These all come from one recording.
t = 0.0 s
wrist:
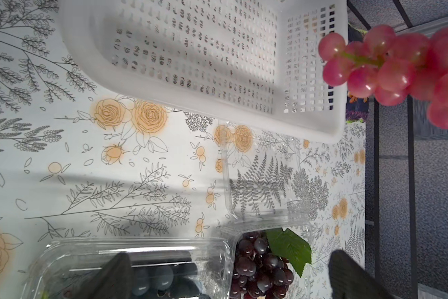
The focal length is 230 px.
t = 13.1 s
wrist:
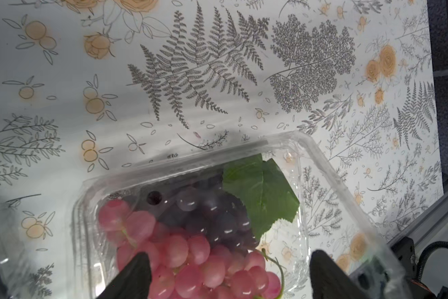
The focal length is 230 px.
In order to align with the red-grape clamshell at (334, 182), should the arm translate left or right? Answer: right
